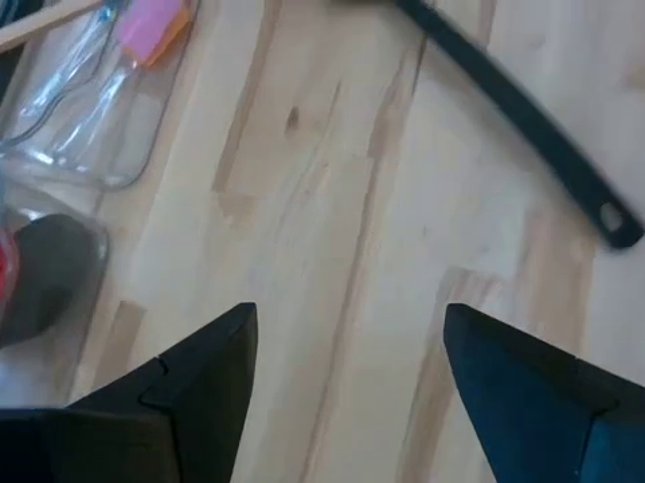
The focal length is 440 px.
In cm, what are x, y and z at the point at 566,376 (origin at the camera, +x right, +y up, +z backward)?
(3.8, -2.1, -6.9)

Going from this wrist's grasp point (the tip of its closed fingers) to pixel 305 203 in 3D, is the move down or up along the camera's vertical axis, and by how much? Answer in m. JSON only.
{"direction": "up", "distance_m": 0.047}

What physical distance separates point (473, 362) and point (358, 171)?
230 mm

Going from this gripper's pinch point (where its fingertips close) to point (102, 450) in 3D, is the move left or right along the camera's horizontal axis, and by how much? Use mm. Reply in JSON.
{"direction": "left", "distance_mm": 29}

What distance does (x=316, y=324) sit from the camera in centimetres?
28.9

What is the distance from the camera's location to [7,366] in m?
0.321

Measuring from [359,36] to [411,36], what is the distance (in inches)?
1.55

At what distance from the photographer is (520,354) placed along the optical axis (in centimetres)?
7.7

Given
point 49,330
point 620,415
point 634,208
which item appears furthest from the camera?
point 49,330

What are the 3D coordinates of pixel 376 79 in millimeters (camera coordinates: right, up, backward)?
(40, 119, -322)

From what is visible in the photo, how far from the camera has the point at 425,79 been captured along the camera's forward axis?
31.5cm

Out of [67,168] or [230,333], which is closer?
[230,333]

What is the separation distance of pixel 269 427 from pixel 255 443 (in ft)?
0.044

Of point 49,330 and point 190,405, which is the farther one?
point 49,330

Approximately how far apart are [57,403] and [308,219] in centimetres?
22.6

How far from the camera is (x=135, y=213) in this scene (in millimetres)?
333

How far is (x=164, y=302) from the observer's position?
1.022 feet

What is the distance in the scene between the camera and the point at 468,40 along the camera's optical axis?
0.963ft

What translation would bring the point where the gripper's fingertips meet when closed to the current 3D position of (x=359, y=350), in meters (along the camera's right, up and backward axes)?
(0.016, -0.051, -0.171)

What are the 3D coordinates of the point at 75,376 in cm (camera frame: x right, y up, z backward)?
(-18.0, -9.9, -31.0)

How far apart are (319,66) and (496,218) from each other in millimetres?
173

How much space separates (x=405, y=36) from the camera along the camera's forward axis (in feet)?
1.068

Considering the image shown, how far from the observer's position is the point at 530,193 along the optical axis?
11.17 inches

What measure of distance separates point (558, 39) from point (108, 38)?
36.0 cm

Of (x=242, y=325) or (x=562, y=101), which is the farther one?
(x=562, y=101)

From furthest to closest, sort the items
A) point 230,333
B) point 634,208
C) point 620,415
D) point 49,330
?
point 49,330 → point 634,208 → point 230,333 → point 620,415

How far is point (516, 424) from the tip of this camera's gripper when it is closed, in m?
0.044
